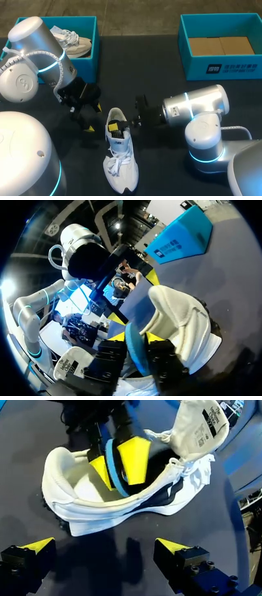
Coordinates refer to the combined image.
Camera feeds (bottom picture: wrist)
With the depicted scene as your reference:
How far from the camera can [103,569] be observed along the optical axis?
0.583 ft

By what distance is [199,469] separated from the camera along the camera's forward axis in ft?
0.594

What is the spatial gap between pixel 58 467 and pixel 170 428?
0.330 m

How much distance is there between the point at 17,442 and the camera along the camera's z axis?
205mm

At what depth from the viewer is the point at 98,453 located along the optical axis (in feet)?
0.423

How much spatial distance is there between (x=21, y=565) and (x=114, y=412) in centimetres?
14.1

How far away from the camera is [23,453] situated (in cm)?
20.2

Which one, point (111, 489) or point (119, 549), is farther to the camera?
point (119, 549)

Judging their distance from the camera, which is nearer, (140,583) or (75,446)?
(140,583)

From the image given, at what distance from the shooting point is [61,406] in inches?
10.65

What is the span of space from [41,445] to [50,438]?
2.6 centimetres

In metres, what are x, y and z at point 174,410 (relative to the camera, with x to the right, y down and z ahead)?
(0.161, -0.284, 0.381)

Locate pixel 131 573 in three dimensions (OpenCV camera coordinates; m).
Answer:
(0.004, 0.113, 0.186)

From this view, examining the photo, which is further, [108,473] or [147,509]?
[147,509]

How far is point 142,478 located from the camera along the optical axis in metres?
0.120

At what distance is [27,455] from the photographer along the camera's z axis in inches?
7.98

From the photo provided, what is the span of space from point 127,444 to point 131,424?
18mm
